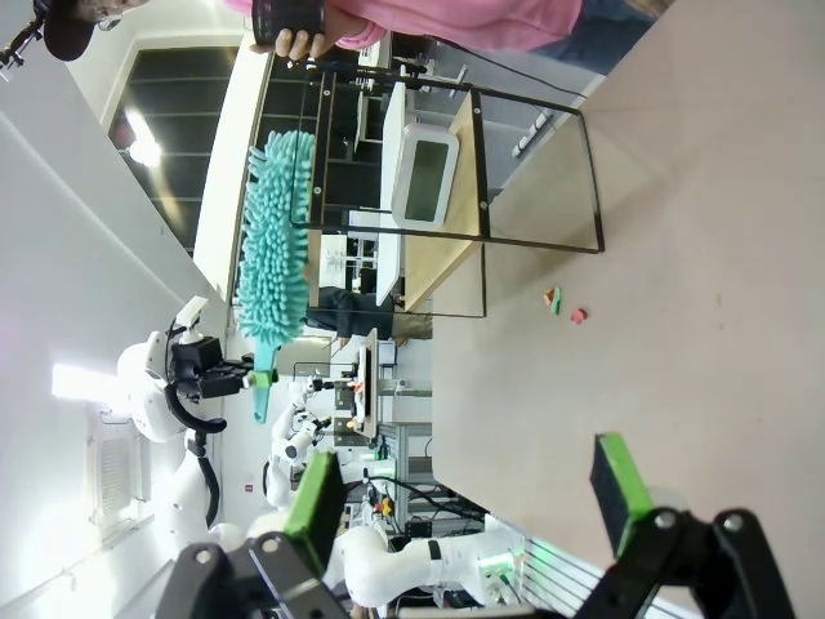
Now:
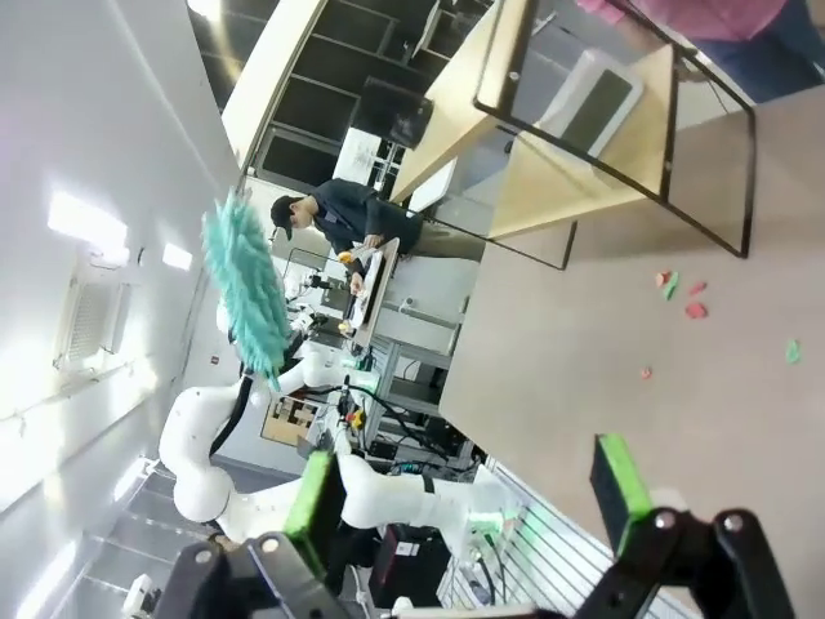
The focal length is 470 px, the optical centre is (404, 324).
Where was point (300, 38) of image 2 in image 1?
[246, 160]
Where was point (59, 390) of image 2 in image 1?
[102, 543]
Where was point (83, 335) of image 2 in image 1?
[112, 489]
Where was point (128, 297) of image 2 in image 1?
[147, 445]
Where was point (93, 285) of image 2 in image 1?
[110, 441]
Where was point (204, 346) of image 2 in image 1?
[234, 477]
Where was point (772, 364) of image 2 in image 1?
[647, 340]
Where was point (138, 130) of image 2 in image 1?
[115, 289]
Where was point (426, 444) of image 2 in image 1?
[460, 512]
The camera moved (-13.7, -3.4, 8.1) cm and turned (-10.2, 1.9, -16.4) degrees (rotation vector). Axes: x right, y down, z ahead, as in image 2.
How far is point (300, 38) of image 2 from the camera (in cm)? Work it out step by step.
Match in image 1: (246, 160)
Lens distortion: too large to triangulate
Estimated depth ≈ 501.5 cm
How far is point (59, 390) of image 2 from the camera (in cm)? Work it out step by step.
Match in image 1: (102, 543)
Lens distortion: too large to triangulate
Estimated depth ≈ 231.3 cm
